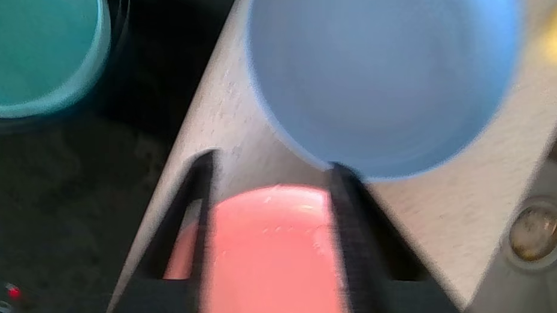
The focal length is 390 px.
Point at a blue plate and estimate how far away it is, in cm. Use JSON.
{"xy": [384, 63], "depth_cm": 29.3}
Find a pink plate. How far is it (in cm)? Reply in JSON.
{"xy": [270, 272], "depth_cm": 30.9}
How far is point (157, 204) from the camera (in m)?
0.286
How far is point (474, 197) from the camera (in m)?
0.320
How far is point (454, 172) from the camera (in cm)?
31.4
